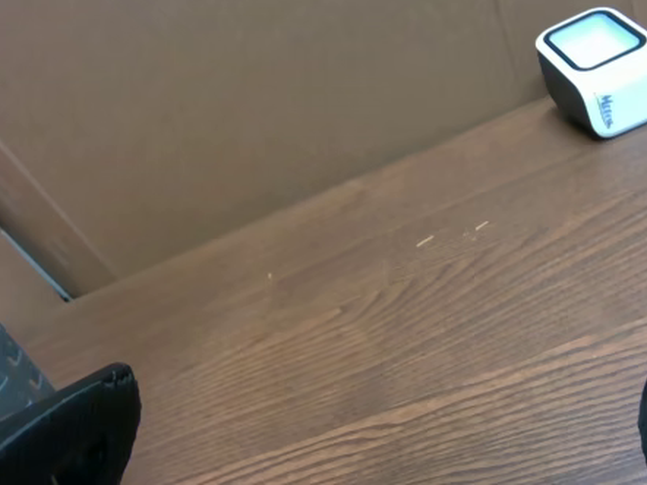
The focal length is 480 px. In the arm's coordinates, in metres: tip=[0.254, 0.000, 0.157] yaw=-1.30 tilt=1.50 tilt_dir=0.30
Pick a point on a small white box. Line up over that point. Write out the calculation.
Small white box: at (606, 60)
Spot straight below the gripper: below the picture
Gap right in the picture ≈ 0.186 m
Gap up in the picture ≈ 0.389 m
Picture right, in the arm's axes = (cos(yaw), sin(yaw)) = (cos(-1.30), sin(-1.30)) = (0.267, -0.964)
Picture up, in the arm's axes = (-sin(yaw), cos(yaw)) = (0.964, 0.267)
Move = gap right × picture right + gap up × picture up = 0.186 × (0.267, -0.964) + 0.389 × (0.964, 0.267) = (0.425, -0.075) m
Target = tip + move = (0.254, 0.000) + (0.425, -0.075) = (0.679, -0.075) m
Length of the move = √(0.425² + (-0.075)²) = 0.432 m
Lined up to begin with (within 0.02 m)? 0.432 ≥ 0.02, so no
